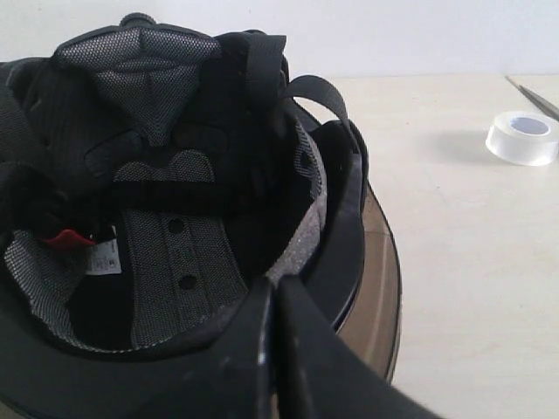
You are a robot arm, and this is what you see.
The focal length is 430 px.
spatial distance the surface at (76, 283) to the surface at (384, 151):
35 cm
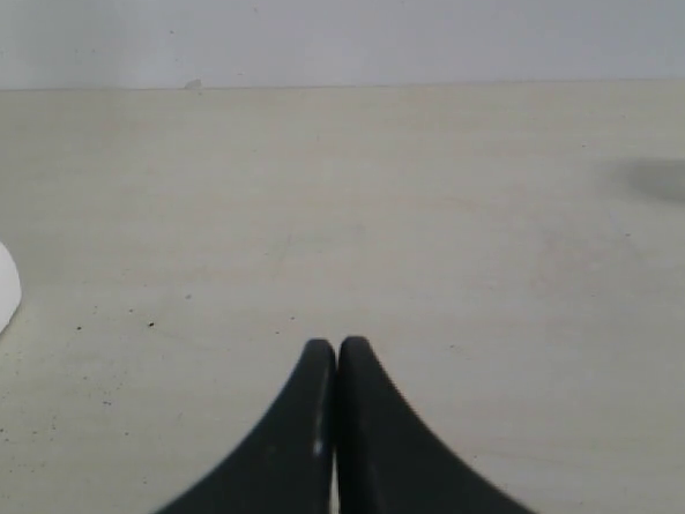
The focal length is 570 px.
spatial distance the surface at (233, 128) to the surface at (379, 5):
21 cm
